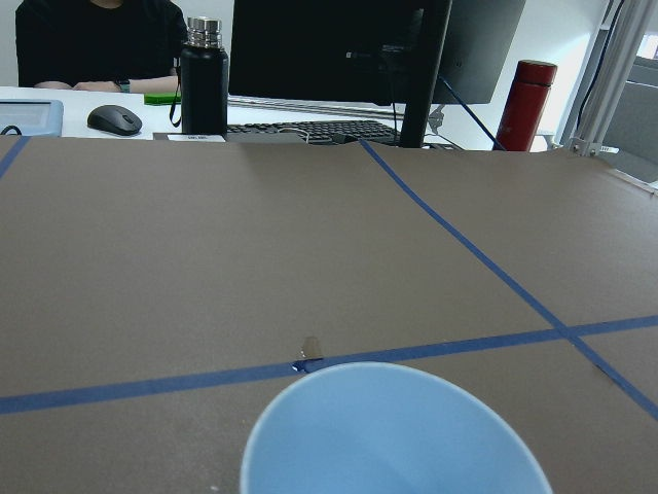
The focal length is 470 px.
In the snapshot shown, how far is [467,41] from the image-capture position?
0.803m

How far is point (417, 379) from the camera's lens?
14.8 centimetres

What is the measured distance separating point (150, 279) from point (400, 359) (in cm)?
17.0

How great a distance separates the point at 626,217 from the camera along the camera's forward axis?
536 mm

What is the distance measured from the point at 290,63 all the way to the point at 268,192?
0.303 meters

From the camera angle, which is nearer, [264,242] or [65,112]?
[264,242]

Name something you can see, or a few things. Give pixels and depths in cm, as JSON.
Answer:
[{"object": "black bottle", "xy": [204, 76], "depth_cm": 68.9}, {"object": "red bottle", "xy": [524, 102], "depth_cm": 77.6}]

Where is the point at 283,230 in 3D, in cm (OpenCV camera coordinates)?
(-3.9, -1.3, 40.0)

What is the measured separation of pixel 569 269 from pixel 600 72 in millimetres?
441

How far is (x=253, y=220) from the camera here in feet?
1.339

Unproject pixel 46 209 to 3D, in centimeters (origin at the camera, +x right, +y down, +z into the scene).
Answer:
(-22.7, -2.9, 38.0)

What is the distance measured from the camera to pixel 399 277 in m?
0.358

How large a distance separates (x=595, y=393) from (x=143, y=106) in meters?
1.027

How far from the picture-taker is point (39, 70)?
1.232 metres

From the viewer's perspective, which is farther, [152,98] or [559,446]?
[152,98]

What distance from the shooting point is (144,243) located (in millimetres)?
353

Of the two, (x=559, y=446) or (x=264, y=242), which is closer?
(x=559, y=446)

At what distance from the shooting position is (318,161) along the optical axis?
56.7 cm
